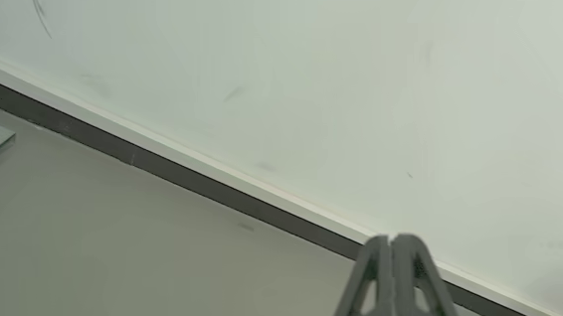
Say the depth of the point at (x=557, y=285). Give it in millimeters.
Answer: 760mm
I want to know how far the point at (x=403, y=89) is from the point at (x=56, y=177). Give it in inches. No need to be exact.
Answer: 19in
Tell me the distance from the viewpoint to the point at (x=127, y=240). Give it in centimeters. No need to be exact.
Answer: 70cm
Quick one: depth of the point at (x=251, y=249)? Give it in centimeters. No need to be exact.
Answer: 76cm
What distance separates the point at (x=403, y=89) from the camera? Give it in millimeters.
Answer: 652mm
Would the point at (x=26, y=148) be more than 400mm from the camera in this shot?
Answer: yep
